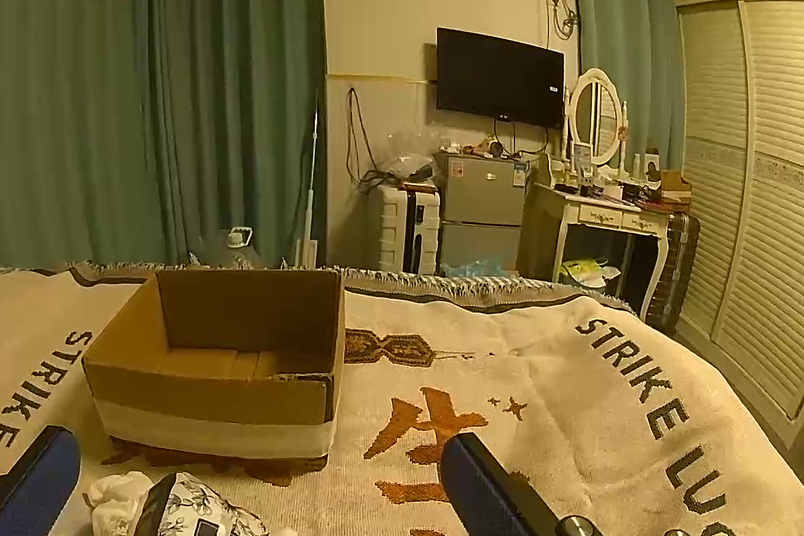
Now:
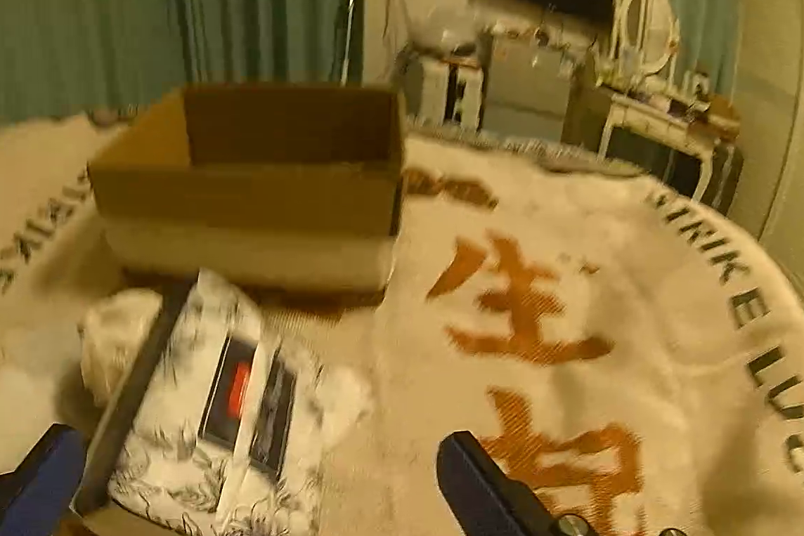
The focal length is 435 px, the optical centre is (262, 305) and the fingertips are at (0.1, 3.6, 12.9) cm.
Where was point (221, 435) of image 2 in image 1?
out of view
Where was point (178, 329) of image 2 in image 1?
[165, 519]
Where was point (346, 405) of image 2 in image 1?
out of view
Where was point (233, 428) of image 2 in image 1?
out of view
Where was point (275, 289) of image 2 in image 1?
[238, 459]
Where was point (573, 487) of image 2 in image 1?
out of view
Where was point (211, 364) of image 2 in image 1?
out of view
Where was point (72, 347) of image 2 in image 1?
[82, 514]
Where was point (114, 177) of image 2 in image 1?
[104, 370]
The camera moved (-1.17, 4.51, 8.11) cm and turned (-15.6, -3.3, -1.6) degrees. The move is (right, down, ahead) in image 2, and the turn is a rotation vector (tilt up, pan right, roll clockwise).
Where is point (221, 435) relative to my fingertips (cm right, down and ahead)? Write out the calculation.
Same point in image 1: out of view, so can't triangulate
Depth ≈ 13.7 cm
Right of the camera = (x − centre x) × depth ÷ focal length = (221 − 262) × 13.7 ÷ 435 = -1.3 cm
Down from the camera = (y − centre y) × depth ÷ focal length = (435 − 305) × 13.7 ÷ 435 = 4.1 cm
From the fingertips = (right, down, depth) − fingertips = (-1.3, 4.1, 13.7) − (0.1, 3.6, 12.9) = (-1.4, 0.5, 0.8) cm
Is that point where the fingertips would close? maybe
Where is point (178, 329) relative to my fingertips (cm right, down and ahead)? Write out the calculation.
Same point in image 1: (165, 519)
Lens distortion: too large to triangulate
Depth ≈ 16.1 cm
Right of the camera = (x − centre x) × depth ÷ focal length = (178 − 262) × 16.1 ÷ 435 = -3.1 cm
Down from the camera = (y − centre y) × depth ÷ focal length = (329 − 305) × 16.1 ÷ 435 = 0.9 cm
From the fingertips = (right, down, depth) − fingertips = (-3.1, 0.9, 16.1) − (0.1, 3.6, 12.9) = (-3.2, -2.7, 3.2) cm
Is that point where the fingertips would close? no
